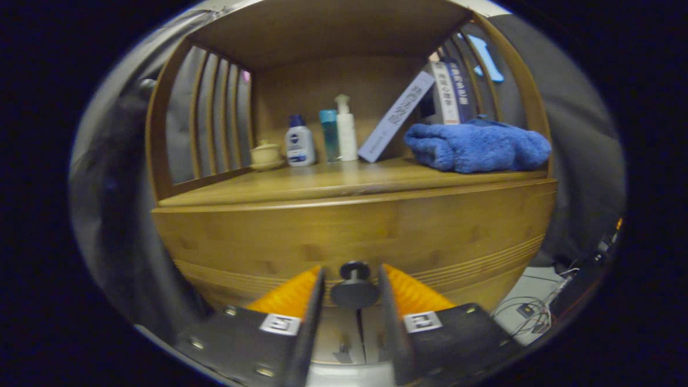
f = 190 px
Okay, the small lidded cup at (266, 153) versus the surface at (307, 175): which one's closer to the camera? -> The surface at (307, 175)
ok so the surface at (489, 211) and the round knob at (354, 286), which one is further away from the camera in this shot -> The surface at (489, 211)
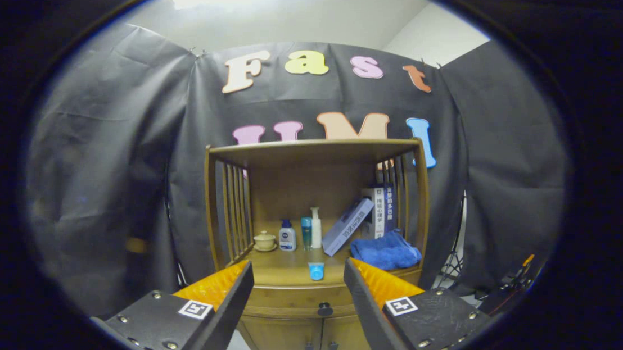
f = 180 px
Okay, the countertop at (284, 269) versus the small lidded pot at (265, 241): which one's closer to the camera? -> The countertop
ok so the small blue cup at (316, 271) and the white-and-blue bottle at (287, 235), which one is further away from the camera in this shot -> The white-and-blue bottle
